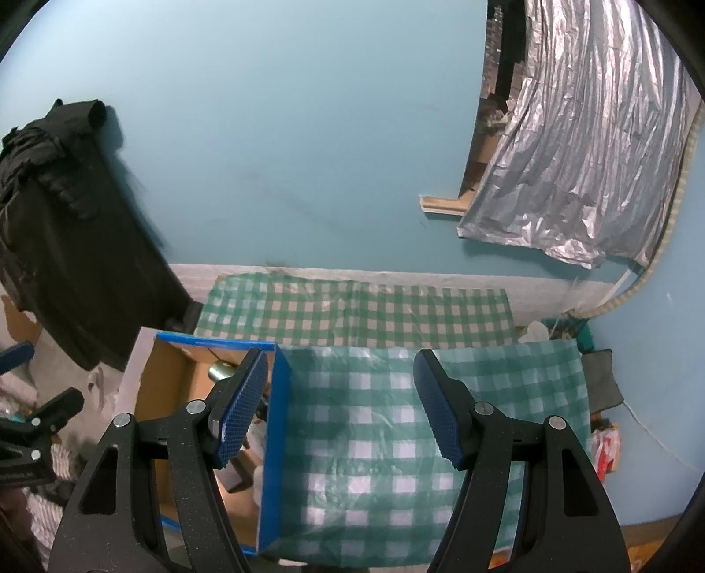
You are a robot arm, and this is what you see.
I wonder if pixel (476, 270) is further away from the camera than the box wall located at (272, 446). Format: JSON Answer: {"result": true}
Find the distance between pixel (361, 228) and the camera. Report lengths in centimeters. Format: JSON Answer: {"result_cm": 79.2}
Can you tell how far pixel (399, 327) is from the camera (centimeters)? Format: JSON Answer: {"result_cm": 86.6}
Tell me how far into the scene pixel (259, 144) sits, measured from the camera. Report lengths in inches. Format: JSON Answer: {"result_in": 23.4}
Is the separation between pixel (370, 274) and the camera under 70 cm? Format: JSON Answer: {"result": false}
